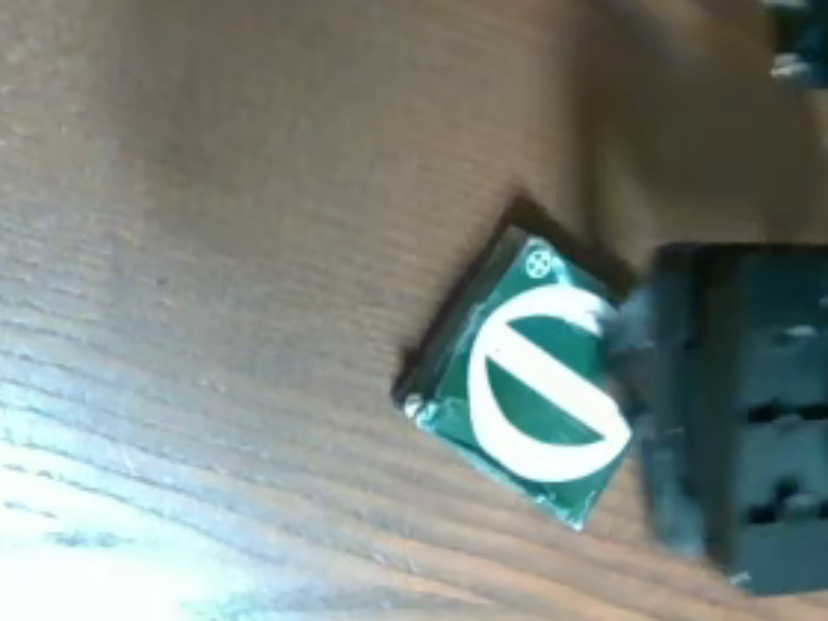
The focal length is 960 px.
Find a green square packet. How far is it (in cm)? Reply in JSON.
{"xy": [507, 379], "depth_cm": 26.9}
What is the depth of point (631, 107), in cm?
30.3
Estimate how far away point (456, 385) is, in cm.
26.7
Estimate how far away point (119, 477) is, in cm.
25.9
